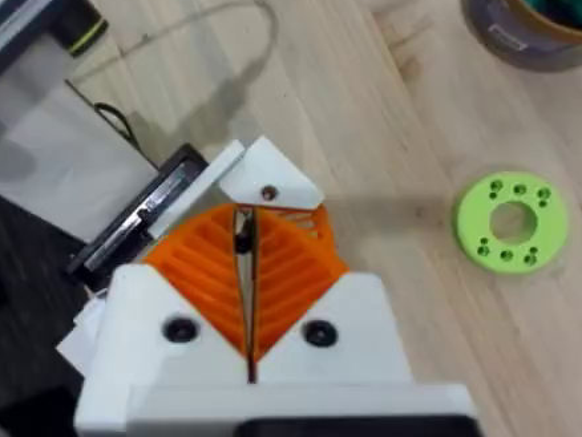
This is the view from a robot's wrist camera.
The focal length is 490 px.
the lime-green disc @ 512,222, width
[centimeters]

It's about 8.9 centimeters across.

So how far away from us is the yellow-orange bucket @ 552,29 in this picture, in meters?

It's roughly 0.337 meters from the lens.

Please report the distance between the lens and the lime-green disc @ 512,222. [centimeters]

Close to 42.7 centimeters.

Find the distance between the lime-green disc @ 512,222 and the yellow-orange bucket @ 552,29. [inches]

Roughly 6.6 inches.

